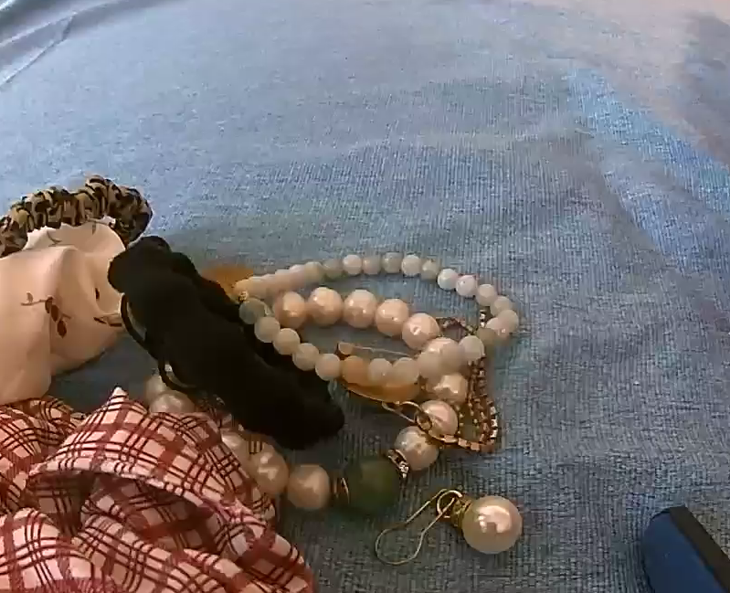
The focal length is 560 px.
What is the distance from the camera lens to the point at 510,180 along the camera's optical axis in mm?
182

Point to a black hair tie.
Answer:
[221, 340]

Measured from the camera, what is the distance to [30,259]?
0.112m

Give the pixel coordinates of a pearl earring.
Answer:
(491, 523)

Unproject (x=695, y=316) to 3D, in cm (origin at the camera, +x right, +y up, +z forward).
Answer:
(9.2, -0.4, 13.7)

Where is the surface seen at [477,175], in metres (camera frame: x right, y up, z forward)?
(0.038, 0.041, 0.185)

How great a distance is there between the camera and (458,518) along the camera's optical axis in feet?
0.342

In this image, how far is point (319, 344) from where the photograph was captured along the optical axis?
13.9 cm

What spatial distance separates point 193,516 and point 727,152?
0.226 m

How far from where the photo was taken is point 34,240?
118 millimetres

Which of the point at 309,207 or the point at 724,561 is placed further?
the point at 309,207

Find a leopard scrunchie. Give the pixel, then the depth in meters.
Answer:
(57, 217), 0.124 meters

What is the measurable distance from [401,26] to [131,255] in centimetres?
23.5

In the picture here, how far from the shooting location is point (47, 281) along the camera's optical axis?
0.358 feet

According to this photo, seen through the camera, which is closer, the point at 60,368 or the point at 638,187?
the point at 60,368

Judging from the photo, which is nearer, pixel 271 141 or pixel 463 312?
pixel 463 312

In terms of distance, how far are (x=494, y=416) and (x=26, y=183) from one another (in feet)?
0.714

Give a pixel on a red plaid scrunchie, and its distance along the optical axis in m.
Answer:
[57,559], 0.060 m

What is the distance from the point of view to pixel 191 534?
0.077 m

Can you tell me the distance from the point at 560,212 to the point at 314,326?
87 millimetres

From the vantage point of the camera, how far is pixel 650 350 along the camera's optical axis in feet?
0.430
